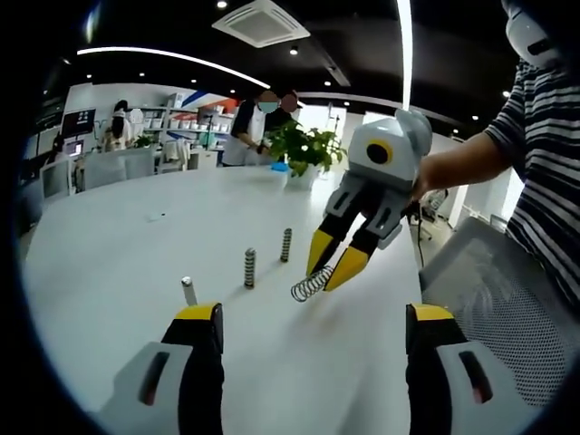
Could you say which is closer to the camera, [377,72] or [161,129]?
[377,72]

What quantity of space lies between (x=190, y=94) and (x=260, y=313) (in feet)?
17.923

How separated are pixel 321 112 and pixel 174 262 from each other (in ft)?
17.392

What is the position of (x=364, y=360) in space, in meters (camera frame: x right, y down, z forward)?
(0.063, 0.151, 0.164)

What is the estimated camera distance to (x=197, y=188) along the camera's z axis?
642 mm

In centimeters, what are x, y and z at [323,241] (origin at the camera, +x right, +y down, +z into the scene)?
(1.5, 1.8, 18.5)

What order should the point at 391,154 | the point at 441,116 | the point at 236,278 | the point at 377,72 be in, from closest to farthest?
the point at 391,154 → the point at 236,278 → the point at 377,72 → the point at 441,116

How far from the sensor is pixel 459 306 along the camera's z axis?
0.215 metres

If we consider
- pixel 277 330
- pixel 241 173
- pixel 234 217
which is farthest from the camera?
pixel 241 173

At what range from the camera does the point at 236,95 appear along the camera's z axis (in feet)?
14.208

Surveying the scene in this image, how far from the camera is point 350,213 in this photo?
204mm

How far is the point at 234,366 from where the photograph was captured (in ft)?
0.437

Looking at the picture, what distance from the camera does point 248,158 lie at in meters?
1.484

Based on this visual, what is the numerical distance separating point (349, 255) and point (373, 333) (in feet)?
0.406

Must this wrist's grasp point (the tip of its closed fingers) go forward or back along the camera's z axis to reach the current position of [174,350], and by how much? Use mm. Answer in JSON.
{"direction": "back", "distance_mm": 63}

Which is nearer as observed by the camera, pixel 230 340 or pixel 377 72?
pixel 230 340

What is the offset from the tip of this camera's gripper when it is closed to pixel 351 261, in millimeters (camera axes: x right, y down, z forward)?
(36, -24, 52)

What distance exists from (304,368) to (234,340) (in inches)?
3.04

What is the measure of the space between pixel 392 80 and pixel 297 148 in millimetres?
3570

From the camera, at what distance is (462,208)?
3036 millimetres

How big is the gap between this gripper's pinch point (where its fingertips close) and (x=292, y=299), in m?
0.137

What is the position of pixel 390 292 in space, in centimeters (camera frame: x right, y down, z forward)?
(14.0, 11.8, 28.9)

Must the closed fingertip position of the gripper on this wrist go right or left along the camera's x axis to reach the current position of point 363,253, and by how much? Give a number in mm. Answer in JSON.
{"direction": "right", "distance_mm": 48}

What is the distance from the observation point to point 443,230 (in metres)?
3.375

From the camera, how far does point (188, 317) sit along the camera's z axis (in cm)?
7.8

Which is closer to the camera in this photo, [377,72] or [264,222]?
[264,222]

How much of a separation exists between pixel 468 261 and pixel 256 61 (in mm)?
4433
